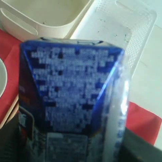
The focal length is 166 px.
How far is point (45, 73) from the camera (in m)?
0.066
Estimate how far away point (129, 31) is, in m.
0.477
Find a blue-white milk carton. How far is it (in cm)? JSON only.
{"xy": [69, 81], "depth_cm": 6.5}
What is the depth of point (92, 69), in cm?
6.4
